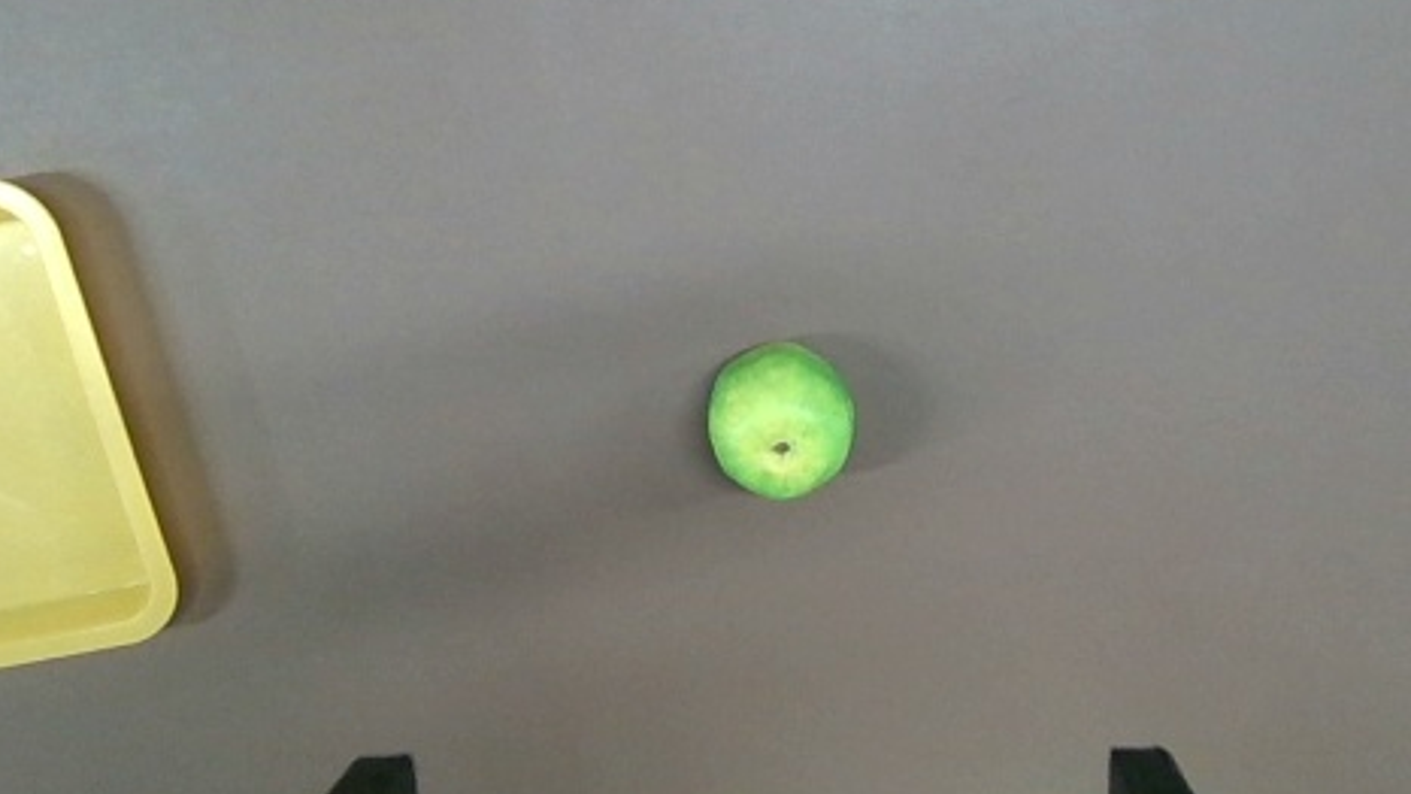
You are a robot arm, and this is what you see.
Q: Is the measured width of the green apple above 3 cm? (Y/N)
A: Y.
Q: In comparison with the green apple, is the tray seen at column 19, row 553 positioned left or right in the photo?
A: Left.
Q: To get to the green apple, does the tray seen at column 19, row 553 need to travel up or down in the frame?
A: Up.
